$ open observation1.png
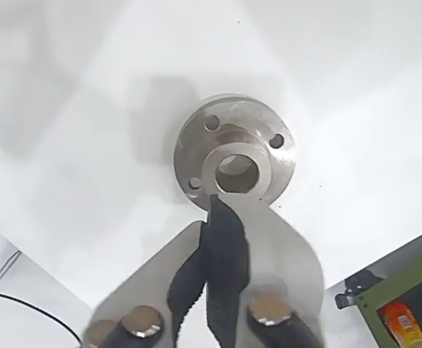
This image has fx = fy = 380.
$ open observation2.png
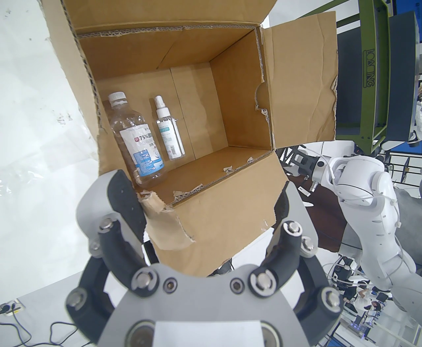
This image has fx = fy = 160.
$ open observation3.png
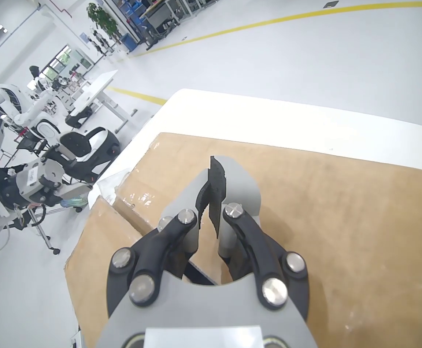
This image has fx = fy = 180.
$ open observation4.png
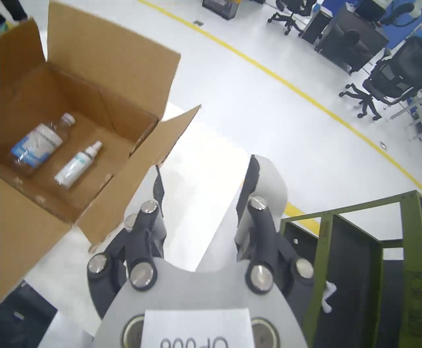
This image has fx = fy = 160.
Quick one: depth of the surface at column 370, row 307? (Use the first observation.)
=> Approx. 88.5 centimetres.
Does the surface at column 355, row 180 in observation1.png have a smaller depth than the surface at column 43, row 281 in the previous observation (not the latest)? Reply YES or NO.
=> YES.
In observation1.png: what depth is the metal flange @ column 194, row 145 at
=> Approx. 17.7 centimetres.
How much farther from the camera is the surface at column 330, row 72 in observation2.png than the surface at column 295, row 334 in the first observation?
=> 19.0 centimetres.
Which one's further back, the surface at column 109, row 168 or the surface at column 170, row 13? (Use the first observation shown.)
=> The surface at column 109, row 168.
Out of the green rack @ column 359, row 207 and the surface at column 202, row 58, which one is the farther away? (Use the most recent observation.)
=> The surface at column 202, row 58.
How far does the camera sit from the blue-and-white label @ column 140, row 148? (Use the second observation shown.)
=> Approx. 28.3 centimetres.
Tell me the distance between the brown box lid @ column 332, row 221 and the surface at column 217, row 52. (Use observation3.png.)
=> Approx. 259.1 centimetres.
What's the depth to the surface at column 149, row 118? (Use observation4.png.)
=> Approx. 33.3 centimetres.
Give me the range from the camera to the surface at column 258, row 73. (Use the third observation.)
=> Approx. 151.1 centimetres.
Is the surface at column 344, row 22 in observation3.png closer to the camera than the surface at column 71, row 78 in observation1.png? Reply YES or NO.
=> NO.
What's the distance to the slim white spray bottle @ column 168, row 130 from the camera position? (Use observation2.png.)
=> Approx. 33.3 centimetres.
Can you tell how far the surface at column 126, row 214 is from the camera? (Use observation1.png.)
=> Approx. 20.0 centimetres.
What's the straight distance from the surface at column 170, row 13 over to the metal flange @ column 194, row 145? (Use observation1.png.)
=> Approx. 5.6 centimetres.
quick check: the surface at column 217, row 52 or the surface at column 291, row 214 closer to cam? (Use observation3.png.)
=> The surface at column 291, row 214.
